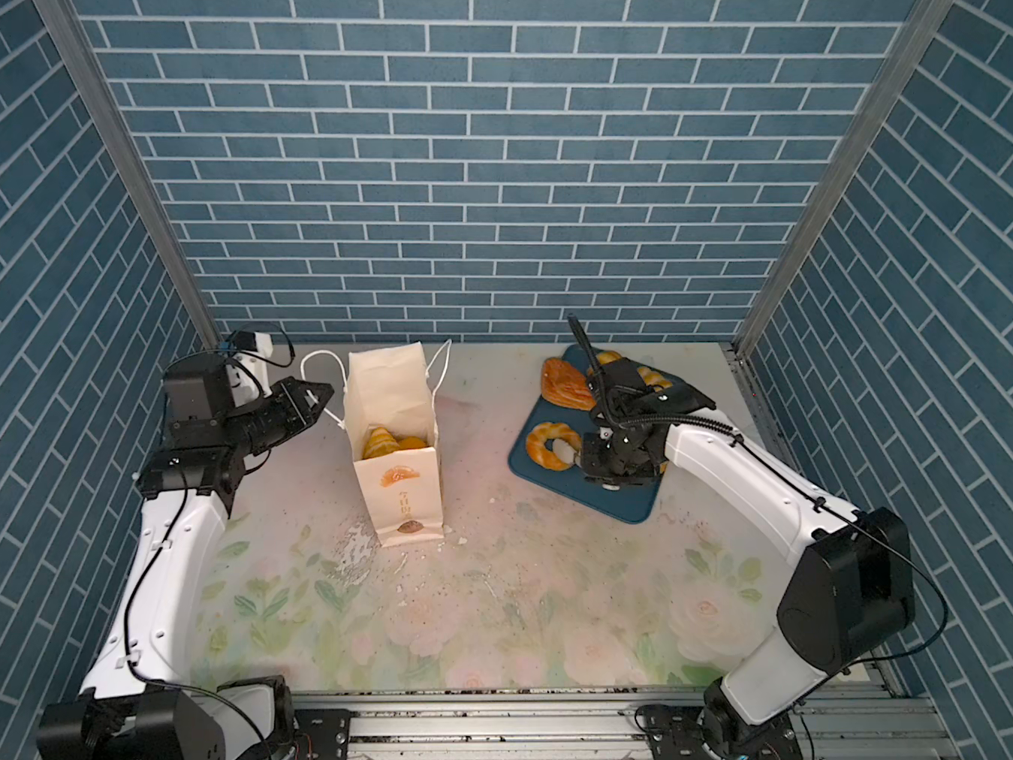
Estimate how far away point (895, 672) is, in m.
0.850
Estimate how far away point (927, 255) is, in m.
0.791
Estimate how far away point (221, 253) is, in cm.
111.0
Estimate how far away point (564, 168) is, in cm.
96.2
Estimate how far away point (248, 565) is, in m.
0.919
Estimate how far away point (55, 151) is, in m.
0.797
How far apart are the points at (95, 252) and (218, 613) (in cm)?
60.0
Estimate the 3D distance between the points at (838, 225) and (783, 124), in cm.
21.7
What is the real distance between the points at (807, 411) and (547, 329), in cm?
54.1
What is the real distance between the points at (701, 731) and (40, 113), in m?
1.235
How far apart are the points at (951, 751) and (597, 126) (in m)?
1.037
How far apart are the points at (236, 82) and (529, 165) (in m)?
0.489
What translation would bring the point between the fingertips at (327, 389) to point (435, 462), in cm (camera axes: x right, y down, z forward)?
15.2, 10.2, -0.6
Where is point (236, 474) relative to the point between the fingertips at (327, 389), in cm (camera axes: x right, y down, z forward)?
-4.7, 9.0, -19.8
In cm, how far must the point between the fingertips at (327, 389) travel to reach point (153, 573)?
35.6
